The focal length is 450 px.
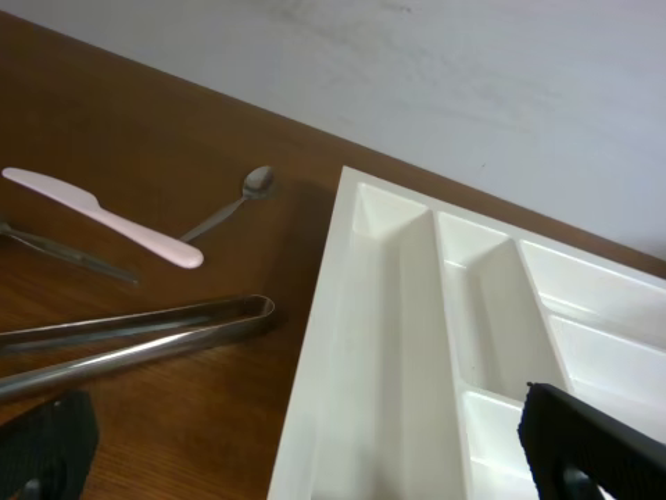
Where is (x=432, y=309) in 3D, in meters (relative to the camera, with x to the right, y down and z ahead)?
(0.072, 0.043, 0.335)

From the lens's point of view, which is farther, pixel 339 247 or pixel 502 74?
pixel 502 74

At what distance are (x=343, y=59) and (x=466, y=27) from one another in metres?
0.144

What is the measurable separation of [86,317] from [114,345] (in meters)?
0.028

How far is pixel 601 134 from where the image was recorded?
21.65 inches

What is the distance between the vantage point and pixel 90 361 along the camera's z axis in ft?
0.802

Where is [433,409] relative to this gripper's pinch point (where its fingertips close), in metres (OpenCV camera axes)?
(0.064, 0.060, 0.173)

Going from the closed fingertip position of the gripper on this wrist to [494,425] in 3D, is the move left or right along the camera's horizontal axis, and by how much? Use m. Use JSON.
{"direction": "right", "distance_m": 0.101}

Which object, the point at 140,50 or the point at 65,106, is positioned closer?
the point at 65,106

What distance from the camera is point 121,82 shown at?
0.533m

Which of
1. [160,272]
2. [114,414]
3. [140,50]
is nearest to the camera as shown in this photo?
[114,414]

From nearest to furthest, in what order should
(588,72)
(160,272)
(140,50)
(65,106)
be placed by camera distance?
1. (160,272)
2. (65,106)
3. (588,72)
4. (140,50)

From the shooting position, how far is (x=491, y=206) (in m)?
0.589

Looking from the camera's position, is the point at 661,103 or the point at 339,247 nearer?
the point at 339,247

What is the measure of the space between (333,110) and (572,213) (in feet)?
1.137

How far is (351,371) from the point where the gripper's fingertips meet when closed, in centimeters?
21.7

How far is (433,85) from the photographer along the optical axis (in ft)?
1.805

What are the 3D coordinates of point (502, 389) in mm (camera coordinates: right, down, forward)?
(126, 104, 339)

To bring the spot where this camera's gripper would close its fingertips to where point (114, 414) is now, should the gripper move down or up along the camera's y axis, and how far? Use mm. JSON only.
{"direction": "down", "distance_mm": 53}

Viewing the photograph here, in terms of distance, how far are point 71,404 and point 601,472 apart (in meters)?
0.094

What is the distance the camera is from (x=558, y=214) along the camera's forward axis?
619 mm

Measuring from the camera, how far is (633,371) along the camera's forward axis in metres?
0.369

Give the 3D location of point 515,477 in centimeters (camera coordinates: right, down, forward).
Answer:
(11.3, 14.2, 28.4)

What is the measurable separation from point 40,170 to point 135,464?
10.63 inches

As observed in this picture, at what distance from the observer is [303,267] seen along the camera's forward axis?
375 millimetres

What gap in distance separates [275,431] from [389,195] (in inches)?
9.53

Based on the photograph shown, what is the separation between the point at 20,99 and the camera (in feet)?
1.431
